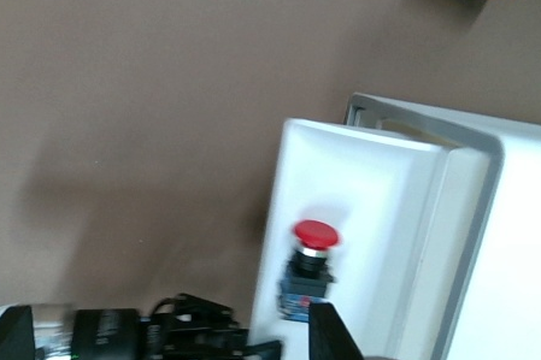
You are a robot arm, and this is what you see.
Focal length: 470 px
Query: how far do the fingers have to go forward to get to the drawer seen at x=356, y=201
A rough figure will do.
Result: 205 millimeters.
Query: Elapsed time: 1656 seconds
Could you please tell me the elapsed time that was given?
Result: The elapsed time given is 1656 seconds.
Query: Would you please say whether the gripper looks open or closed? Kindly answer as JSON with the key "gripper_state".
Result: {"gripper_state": "open"}
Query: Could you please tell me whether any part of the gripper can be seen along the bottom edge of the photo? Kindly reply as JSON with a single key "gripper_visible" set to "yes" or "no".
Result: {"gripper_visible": "yes"}
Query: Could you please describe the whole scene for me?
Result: A white drawer-like compartment with a grey-edged frame is pulled open on the right, and an emergency-stop-style push button with a red cap lies inside it. The surface around it is plain brown with soft shadows. Black parts of a gripper show along the bottom edge of the photo.
